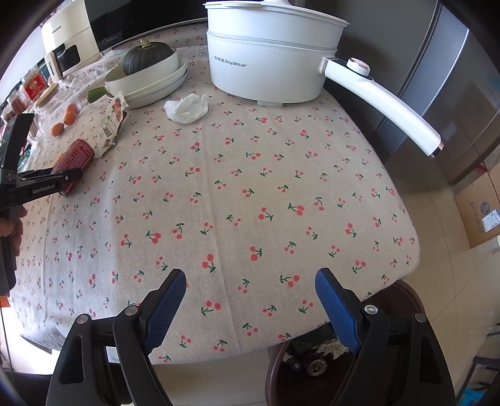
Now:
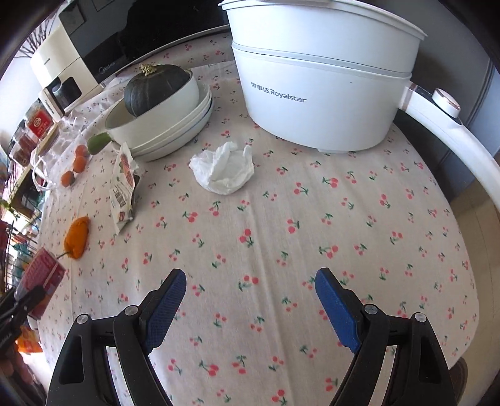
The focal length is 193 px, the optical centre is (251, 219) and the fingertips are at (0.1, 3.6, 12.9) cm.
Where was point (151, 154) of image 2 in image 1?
[137, 102]
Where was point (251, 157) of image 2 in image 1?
[207, 103]
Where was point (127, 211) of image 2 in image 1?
[112, 138]
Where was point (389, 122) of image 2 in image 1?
[318, 88]
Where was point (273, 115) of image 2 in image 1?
[226, 77]
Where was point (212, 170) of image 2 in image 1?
[179, 105]
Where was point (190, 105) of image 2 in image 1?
[171, 70]
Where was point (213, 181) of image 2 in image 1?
[178, 114]
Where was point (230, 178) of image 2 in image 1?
[190, 112]
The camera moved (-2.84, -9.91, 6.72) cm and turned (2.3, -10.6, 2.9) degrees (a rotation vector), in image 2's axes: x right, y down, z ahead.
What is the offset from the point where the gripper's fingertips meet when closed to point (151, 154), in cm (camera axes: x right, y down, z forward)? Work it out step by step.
Match in image 1: (137, 102)
Lens distortion: too large to triangulate
Estimated depth ≈ 21.4 cm
Right of the camera ≈ -12.8 cm
Down from the camera ≈ -8.4 cm
From the fingertips = (right, down, depth) - fingertips = (-12.8, -8.4, 21.4) - (0.1, 3.6, 12.9) = (-12.9, -12.0, 8.5) cm
If I closed now, would that point be between the fingertips? no
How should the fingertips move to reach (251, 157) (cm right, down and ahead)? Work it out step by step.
Match in image 1: (207, 103)
Lens distortion: too large to triangulate
Estimated depth ≈ 20.6 cm
Right of the camera ≈ 0.0 cm
Down from the camera ≈ -6.9 cm
From the fingertips = (right, down, depth) - fingertips = (0.0, -6.9, 20.6) - (0.1, 3.6, 12.9) = (-0.1, -10.5, 7.7) cm
If I closed now, would that point be between the fingertips? no
